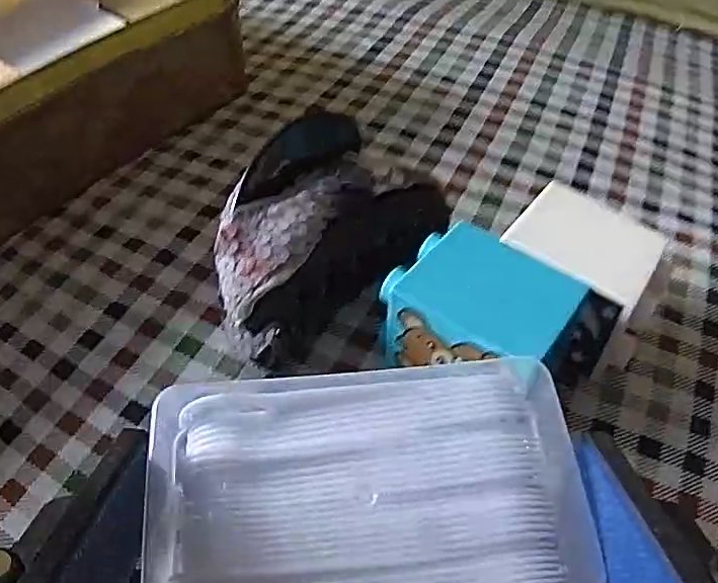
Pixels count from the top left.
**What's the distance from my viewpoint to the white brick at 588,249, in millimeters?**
Around 148 millimetres.

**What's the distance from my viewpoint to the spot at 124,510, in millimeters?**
Around 95 millimetres.

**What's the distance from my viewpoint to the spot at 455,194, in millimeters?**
Around 211 millimetres.

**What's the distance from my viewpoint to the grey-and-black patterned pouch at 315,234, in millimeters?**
Around 155 millimetres.

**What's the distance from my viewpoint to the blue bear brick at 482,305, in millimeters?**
Around 136 millimetres.

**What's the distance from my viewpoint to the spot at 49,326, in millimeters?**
Around 170 millimetres.

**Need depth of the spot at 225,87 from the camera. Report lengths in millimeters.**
Around 247 millimetres.

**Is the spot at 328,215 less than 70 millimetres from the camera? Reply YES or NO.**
NO.

